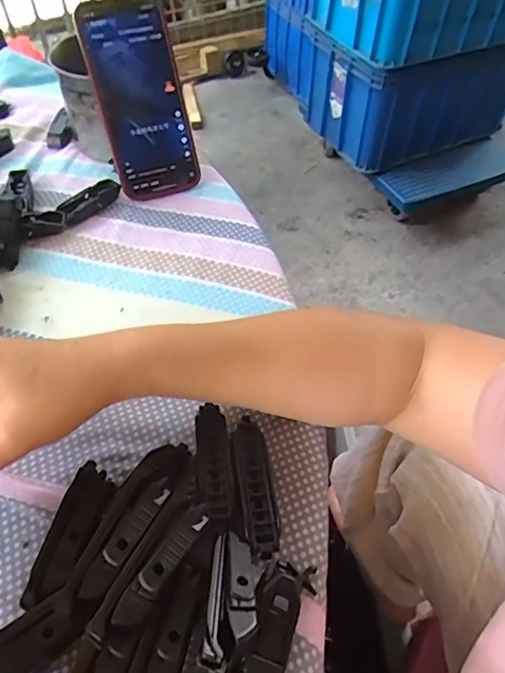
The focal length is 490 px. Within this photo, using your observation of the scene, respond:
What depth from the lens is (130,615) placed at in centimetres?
22.1

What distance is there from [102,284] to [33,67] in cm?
38.3

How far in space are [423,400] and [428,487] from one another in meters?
0.13

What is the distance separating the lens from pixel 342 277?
1.52 metres

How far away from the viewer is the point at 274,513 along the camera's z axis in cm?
26.7

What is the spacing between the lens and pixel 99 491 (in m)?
0.28

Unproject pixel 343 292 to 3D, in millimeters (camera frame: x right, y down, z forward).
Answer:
(280, -136, 1522)

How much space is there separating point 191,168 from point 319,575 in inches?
14.73

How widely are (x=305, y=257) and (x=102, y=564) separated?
146.0cm

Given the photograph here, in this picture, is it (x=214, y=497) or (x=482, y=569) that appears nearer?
(x=214, y=497)

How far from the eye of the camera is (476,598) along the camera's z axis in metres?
0.40

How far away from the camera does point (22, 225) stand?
0.43 m

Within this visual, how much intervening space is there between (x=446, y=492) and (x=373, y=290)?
1.18m

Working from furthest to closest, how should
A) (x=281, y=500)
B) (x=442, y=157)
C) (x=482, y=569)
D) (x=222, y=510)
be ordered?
(x=442, y=157), (x=482, y=569), (x=281, y=500), (x=222, y=510)

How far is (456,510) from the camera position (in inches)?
15.32

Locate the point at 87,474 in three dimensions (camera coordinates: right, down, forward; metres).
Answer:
(-0.097, 0.081, 0.282)

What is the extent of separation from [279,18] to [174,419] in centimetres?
255.7

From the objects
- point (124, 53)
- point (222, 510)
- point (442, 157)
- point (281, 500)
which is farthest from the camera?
point (442, 157)

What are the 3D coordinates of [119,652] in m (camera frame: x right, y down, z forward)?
(-0.064, 0.152, 0.229)

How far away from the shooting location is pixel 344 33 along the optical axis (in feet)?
4.99

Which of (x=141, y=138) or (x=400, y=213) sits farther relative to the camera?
(x=400, y=213)

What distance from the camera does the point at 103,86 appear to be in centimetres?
43.5

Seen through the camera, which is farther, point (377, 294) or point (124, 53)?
point (377, 294)
